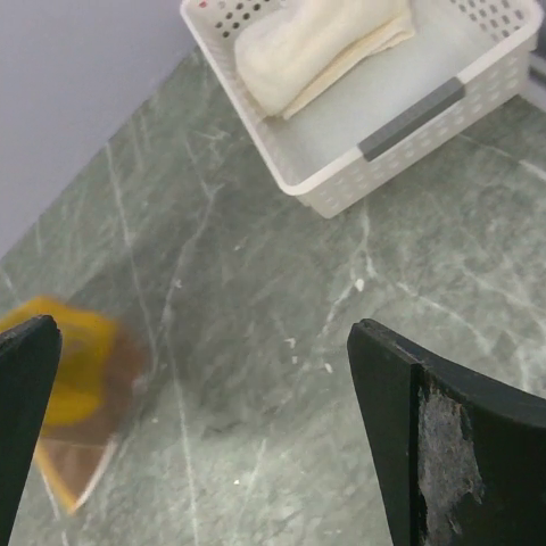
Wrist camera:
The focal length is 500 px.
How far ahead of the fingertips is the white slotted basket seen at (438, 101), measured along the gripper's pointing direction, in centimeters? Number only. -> 22.8
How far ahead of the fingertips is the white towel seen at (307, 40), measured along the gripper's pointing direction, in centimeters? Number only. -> 36.6
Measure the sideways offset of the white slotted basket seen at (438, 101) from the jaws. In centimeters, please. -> right 15.6
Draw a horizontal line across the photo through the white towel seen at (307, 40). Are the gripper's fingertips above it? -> no
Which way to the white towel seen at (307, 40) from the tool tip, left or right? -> right
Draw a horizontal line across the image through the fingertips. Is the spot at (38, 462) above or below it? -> below
